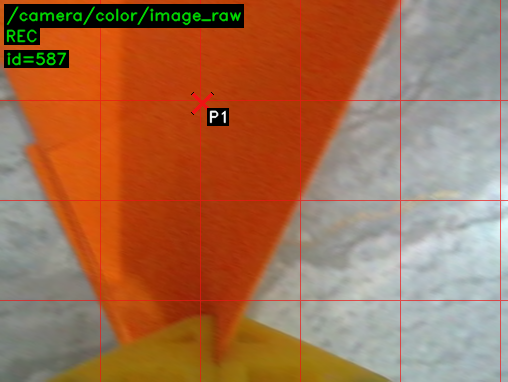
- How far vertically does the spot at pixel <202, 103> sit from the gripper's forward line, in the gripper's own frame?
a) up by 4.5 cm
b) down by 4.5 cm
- a
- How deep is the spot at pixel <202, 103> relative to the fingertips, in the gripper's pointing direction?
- 2.1 cm
